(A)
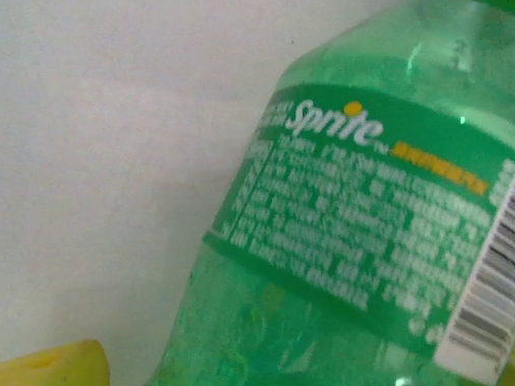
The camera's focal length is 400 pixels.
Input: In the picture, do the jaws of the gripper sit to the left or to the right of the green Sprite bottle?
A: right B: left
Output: B
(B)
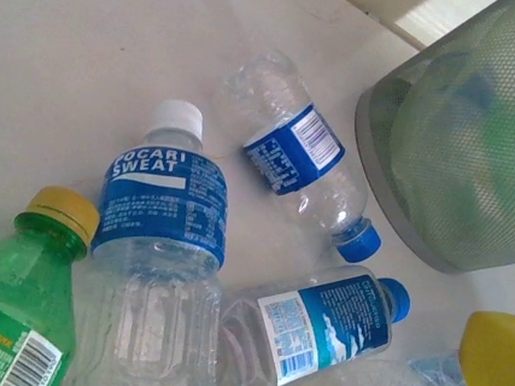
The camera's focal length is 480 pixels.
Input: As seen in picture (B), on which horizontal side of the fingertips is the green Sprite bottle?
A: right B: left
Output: B
